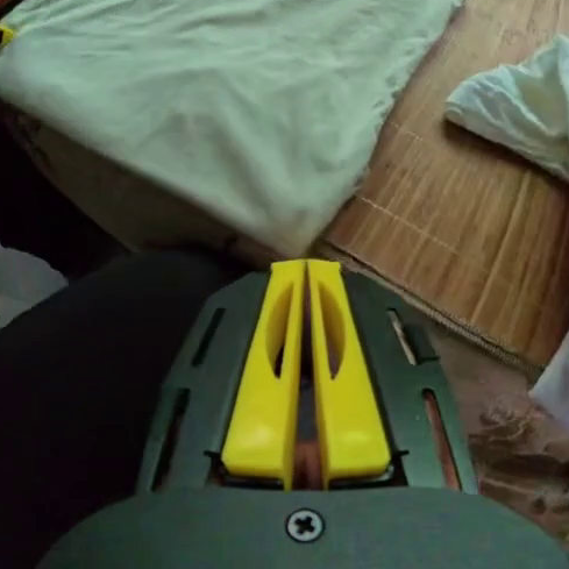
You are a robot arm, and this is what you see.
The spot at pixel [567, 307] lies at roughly 17.2 centimeters from the camera.
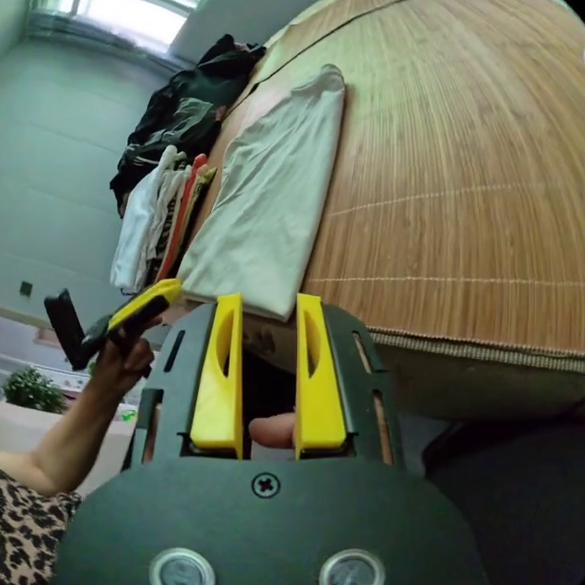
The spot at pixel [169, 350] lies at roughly 8.0 centimeters from the camera.
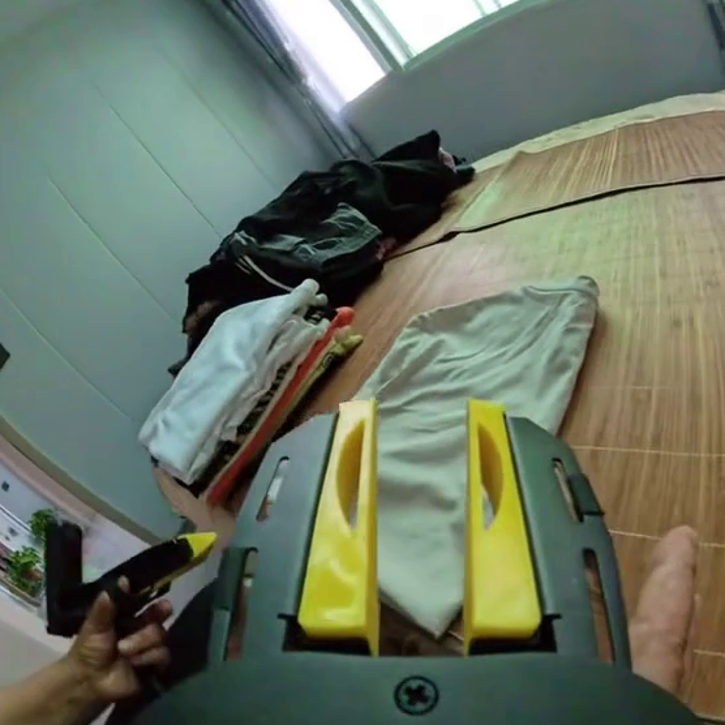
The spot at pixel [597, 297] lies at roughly 36.6 centimeters from the camera.
